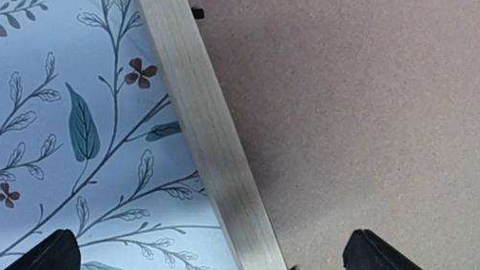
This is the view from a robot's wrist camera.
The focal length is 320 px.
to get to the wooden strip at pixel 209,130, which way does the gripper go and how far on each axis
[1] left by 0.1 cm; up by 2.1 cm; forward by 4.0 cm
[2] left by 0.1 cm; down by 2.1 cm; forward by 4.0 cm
1
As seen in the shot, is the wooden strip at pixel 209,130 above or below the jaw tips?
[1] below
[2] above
2
